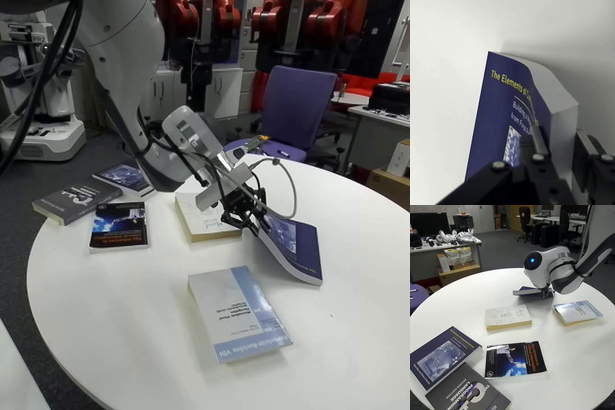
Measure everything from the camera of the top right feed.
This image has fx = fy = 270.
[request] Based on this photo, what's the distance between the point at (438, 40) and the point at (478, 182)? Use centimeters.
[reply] 33.2 centimeters
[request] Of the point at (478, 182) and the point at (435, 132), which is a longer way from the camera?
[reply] The point at (435, 132)
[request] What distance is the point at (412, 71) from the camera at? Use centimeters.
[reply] 45.2 centimeters
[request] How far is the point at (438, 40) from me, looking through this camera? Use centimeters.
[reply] 40.2 centimeters
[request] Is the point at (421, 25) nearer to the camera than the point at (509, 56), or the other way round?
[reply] The point at (509, 56)
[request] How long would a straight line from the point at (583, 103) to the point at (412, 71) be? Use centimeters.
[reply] 30.6 centimeters
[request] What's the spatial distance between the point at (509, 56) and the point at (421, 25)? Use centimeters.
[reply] 20.7 centimeters
